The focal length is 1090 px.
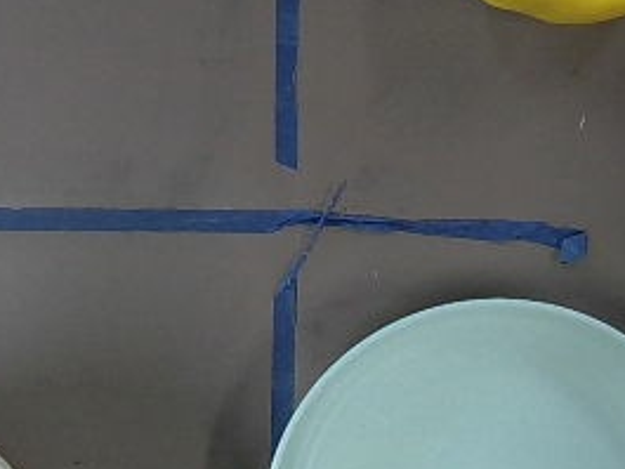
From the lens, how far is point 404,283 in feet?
1.581

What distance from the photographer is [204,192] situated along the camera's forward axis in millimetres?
476

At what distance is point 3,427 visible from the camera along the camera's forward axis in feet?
1.574

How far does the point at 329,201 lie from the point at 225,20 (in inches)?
3.52

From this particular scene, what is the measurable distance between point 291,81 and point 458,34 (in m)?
0.074

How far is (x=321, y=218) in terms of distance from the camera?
478 mm

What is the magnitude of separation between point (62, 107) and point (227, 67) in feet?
0.240

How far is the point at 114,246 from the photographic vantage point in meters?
0.476

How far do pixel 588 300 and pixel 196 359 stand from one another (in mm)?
176

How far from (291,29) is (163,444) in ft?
0.626

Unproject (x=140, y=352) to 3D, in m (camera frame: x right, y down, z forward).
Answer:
(-0.076, 0.052, 0.480)

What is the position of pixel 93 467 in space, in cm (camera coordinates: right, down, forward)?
(-9.9, 10.5, 48.3)

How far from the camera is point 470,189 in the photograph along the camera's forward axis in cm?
48.0

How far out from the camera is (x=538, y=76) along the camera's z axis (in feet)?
1.566

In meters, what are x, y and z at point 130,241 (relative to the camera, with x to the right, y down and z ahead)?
(-0.080, 0.003, 0.476)

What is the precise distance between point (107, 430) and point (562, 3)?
264 millimetres

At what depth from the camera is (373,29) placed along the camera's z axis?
0.474 m

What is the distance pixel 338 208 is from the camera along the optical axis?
47.9 cm
